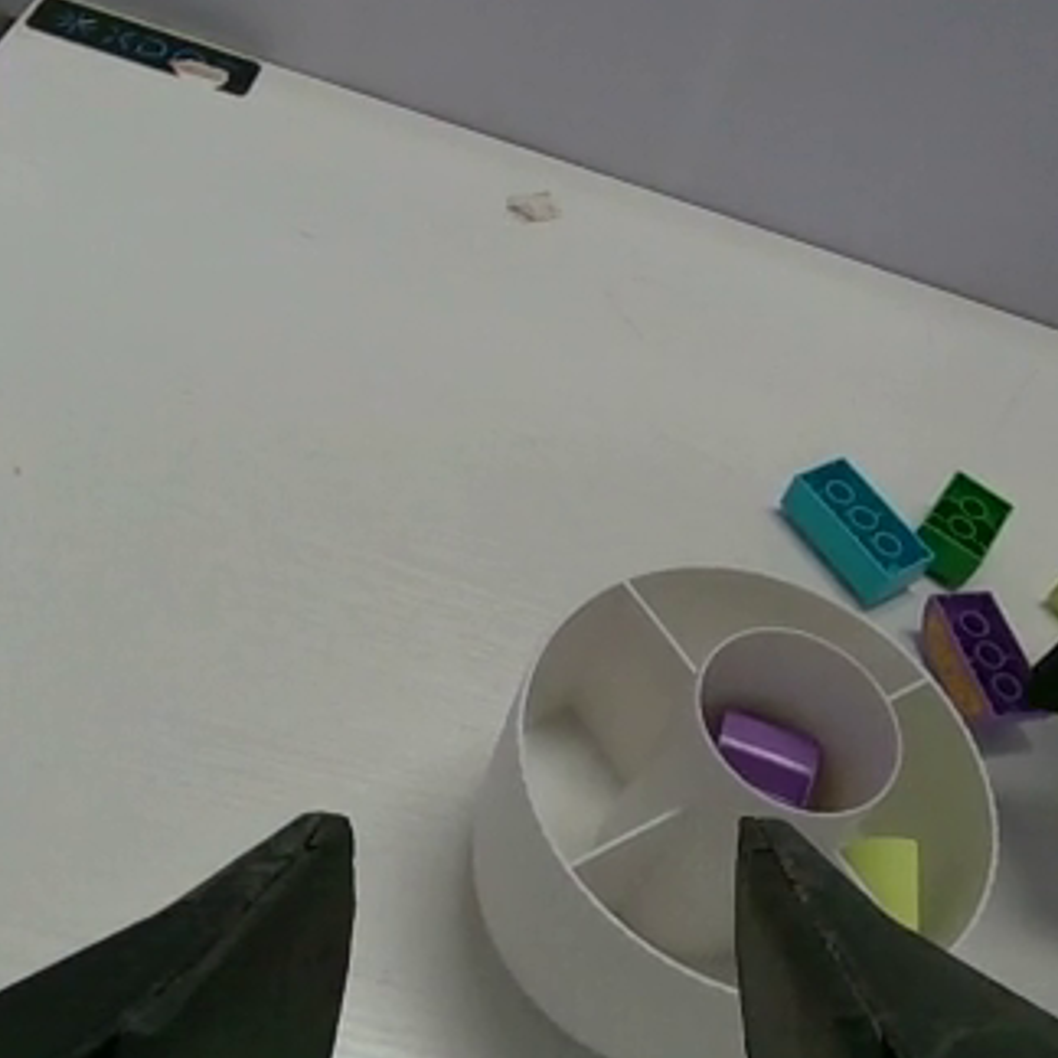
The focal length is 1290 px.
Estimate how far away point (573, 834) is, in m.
0.43
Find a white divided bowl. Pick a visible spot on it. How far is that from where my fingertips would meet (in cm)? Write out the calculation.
Where the fingertips would meet: pixel (539, 839), depth ≈ 14.9 cm
White divided bowl: pixel (644, 657), depth ≈ 40.4 cm
Ahead = object depth − fingertip depth = 40.4 − 14.9 = 25.5 cm
Right of the fingertips ≈ 2.4 cm
Down from the fingertips ≈ -2.8 cm
Distance = √(ahead² + right² + down²) = √(25.5² + 2.4² + (-2.8)²) = 25.8 cm
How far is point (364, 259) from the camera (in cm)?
59.8
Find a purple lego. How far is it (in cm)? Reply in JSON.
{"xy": [971, 648], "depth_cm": 53.7}
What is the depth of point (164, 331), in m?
0.54
